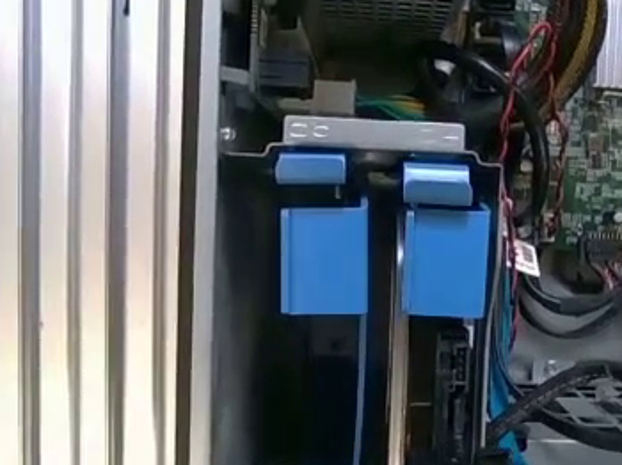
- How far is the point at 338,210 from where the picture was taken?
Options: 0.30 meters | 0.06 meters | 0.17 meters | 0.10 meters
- 0.17 meters
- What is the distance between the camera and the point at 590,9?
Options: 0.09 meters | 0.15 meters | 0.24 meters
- 0.24 meters
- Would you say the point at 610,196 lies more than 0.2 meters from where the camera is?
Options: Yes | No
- Yes
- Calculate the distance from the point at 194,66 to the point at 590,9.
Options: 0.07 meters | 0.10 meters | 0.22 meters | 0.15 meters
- 0.15 meters
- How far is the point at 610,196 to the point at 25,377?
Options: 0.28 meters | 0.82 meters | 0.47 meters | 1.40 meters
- 0.28 meters
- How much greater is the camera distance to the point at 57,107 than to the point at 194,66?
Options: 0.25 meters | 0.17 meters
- 0.17 meters
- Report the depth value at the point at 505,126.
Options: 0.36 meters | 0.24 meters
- 0.24 meters
